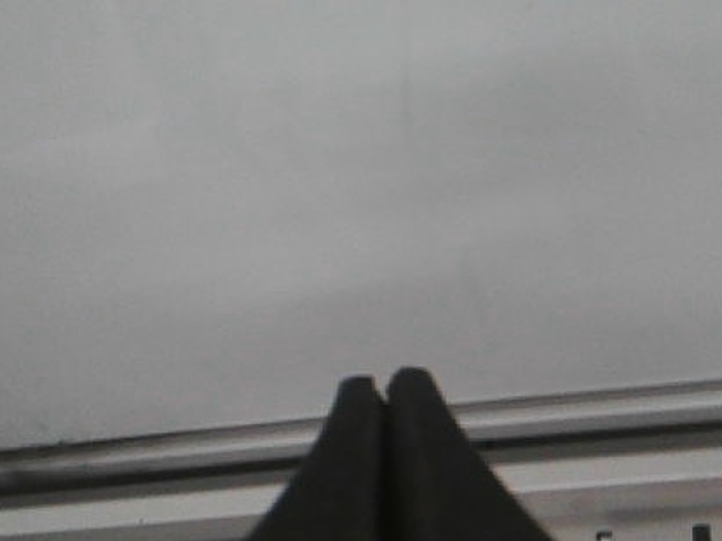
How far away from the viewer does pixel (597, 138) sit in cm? 22.3 centimeters.
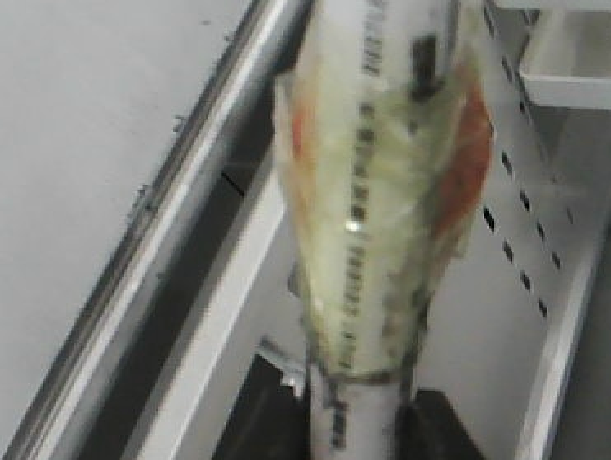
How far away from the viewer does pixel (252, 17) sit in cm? 26.4 centimeters.
